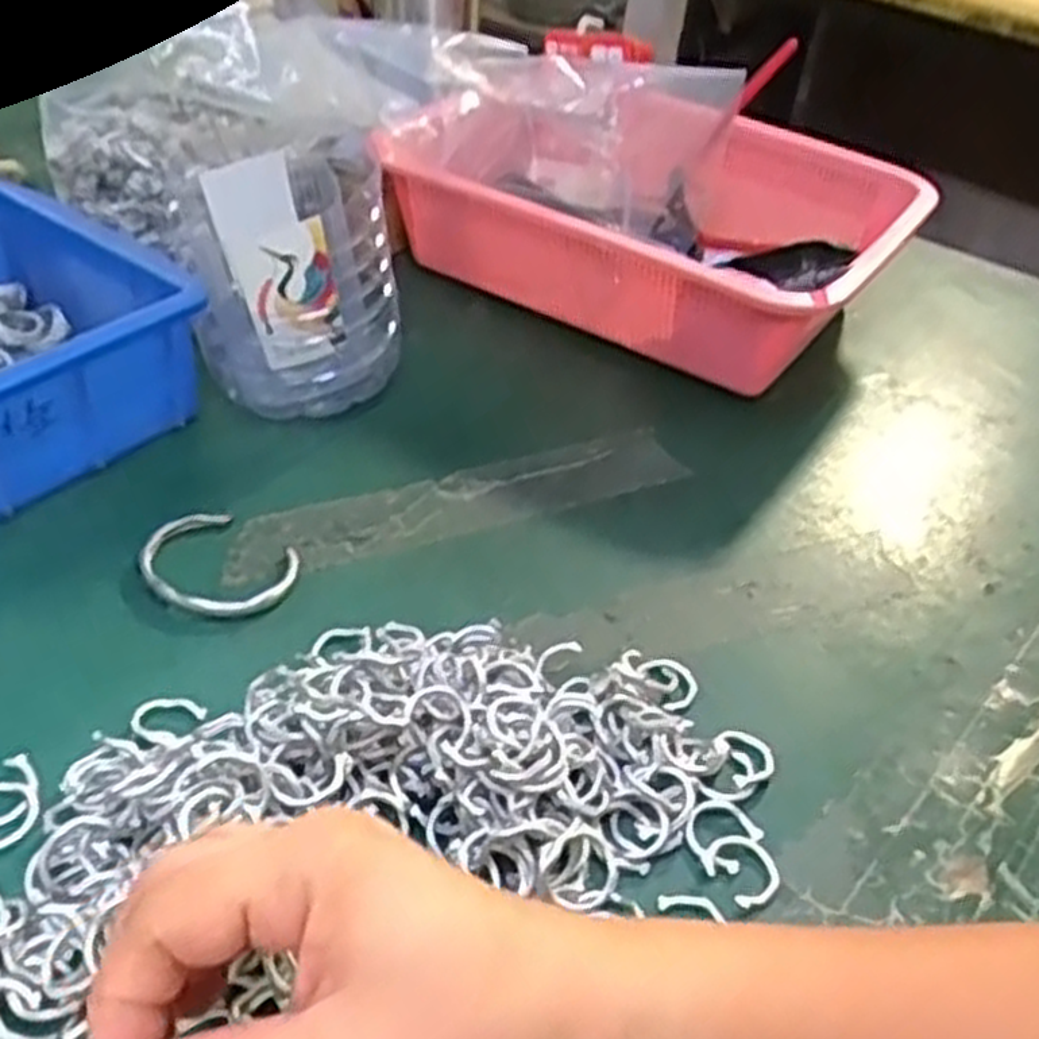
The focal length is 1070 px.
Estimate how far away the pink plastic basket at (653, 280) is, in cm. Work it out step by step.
Edge pixels: (375, 135), (835, 316)
Physical size ≈ 30.0 cm
Size in pixels = sqrt((835 - 375)^2 + (316 - 135)^2) = 494 px
Depth = focal length * physical size / size in pixels = 1070 * 30.0 / 494 = 65.0 cm
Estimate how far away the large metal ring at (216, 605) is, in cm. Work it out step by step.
Edge pixels: (138, 566), (300, 566)
Physical size ≈ 6.9 cm
Size in pixels = 300 - 138 = 162 px
Depth = focal length * physical size / size in pixels = 1070 * 6.9 / 162 = 45.6 cm
